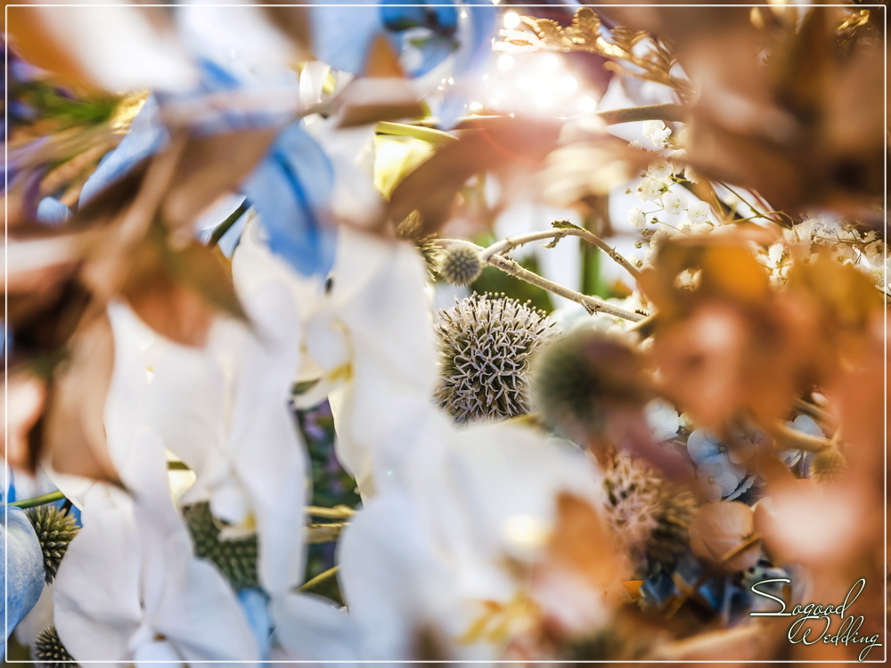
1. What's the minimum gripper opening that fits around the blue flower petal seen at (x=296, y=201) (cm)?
about 2.1 cm
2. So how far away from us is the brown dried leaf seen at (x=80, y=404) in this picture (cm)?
about 20.3 cm
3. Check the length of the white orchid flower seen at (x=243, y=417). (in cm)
about 9.4 cm
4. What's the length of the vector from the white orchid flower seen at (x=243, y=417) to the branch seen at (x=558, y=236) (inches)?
about 3.9 in
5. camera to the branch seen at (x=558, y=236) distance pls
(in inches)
about 7.2 in
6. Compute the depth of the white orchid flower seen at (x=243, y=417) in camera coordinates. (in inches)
about 7.3 in
